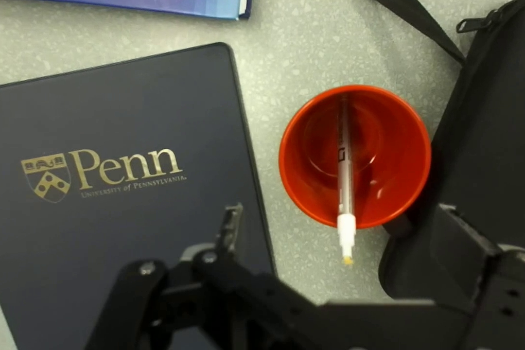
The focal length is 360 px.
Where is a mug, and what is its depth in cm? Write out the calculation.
Pixel: (405, 158)
Edges: (301, 210), (408, 104)
Size in pixels = sqrt((408 - 301)^2 + (210 - 104)^2) = 151 px
Physical size: about 8.8 cm
Depth = focal length * physical size / size in pixels = 360 * 8.8 / 151 = 21.0 cm
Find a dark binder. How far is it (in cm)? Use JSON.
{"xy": [109, 214], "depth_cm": 31.5}
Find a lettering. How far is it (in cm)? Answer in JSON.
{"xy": [127, 166], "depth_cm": 30.5}
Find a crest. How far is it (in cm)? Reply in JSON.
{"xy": [46, 177], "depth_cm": 30.7}
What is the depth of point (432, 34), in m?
0.25
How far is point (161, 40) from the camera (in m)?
0.29
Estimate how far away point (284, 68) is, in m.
0.28
